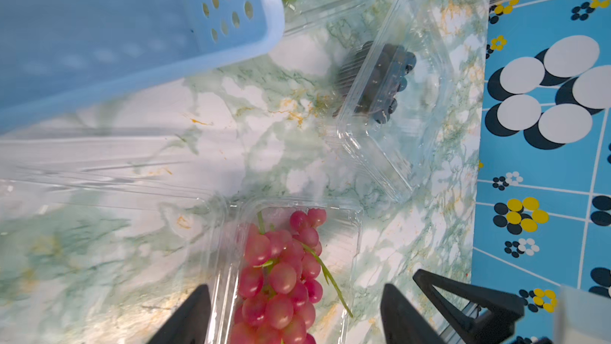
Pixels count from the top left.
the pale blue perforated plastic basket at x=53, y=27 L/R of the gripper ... left
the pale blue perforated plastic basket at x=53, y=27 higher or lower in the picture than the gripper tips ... higher
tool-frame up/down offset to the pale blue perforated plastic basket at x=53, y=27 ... up: 0.084 meters
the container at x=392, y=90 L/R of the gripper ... right
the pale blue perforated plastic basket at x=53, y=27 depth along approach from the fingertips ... 0.092 meters
